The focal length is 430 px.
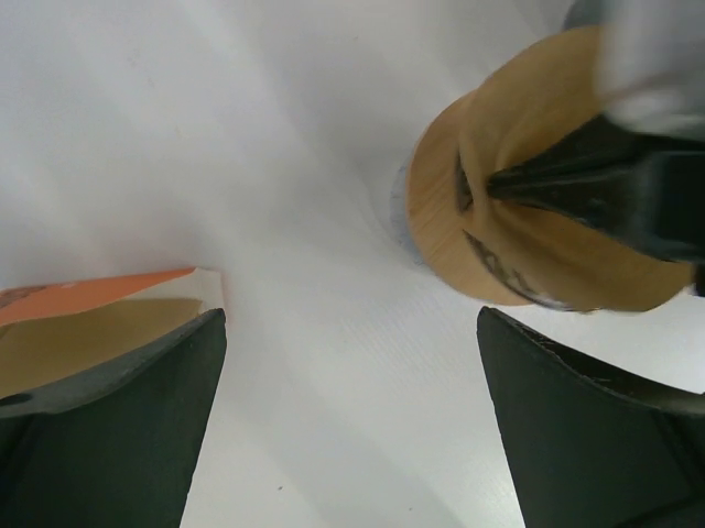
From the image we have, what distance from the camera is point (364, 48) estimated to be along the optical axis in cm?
32.1

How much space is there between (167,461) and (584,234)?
164 millimetres

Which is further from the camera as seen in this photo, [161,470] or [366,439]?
[366,439]

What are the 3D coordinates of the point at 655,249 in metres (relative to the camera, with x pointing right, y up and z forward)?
(0.066, 0.004, 0.094)

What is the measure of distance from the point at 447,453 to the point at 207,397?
26.9cm

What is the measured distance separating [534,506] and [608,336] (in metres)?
0.305

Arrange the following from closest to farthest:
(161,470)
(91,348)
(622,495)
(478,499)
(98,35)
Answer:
(622,495) < (161,470) < (91,348) < (98,35) < (478,499)

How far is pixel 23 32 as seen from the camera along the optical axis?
0.962ft

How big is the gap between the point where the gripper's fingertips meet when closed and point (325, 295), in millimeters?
180

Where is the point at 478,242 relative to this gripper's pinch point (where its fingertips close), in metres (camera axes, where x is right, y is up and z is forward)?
(0.055, 0.028, 0.037)

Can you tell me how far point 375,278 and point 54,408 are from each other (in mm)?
271

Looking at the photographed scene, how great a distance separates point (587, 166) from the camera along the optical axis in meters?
0.137

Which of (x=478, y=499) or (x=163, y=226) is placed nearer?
(x=163, y=226)

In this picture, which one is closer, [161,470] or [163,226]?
[161,470]

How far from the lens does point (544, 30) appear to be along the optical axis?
33.8 cm

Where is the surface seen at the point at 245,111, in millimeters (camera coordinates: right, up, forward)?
(-81, 114, 314)

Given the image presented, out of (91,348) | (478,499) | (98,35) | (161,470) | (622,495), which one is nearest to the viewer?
(622,495)

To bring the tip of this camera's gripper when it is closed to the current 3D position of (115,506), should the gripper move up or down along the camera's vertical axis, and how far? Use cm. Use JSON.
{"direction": "down", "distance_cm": 2.8}

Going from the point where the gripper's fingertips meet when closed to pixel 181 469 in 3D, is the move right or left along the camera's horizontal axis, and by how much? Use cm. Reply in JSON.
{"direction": "left", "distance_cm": 4.4}

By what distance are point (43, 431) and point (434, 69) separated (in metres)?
0.336

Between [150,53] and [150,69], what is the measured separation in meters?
0.012

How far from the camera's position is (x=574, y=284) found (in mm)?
168

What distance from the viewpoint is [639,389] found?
0.260 ft

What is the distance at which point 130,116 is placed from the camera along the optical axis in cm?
30.4

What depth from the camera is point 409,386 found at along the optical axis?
33.9cm

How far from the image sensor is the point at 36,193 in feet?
0.981

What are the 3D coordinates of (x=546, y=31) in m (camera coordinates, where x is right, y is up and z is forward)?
(0.151, 0.188, 0.338)
